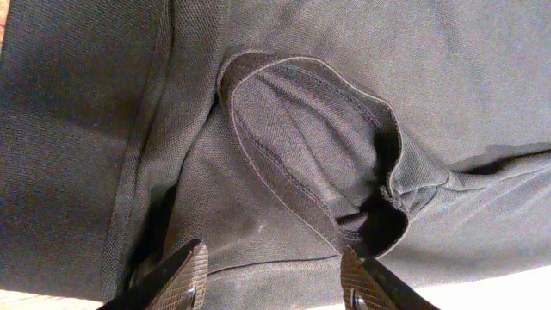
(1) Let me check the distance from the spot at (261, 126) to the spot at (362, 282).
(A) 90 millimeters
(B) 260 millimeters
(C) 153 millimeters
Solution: (A) 90 millimeters
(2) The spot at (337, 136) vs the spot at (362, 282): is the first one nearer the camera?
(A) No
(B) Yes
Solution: (A) No
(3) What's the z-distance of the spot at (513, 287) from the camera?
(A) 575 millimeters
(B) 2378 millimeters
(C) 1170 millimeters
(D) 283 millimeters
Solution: (D) 283 millimeters
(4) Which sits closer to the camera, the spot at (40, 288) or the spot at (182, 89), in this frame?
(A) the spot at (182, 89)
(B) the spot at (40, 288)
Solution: (A) the spot at (182, 89)
